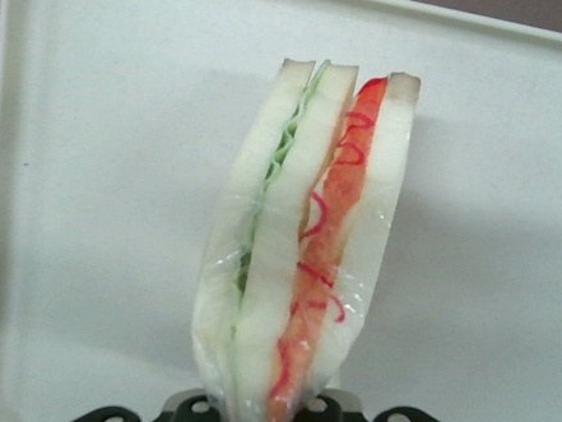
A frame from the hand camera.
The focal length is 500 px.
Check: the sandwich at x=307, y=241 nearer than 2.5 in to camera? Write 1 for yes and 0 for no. 0
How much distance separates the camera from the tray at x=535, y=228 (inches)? Around 9 in.
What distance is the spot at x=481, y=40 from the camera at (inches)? Maybe 8 in.
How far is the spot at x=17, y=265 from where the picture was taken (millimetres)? It's about 253 mm away.
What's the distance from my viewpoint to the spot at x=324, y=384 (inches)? Somewhere near 5 in.
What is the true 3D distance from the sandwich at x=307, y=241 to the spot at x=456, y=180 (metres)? Just about 0.12 m.
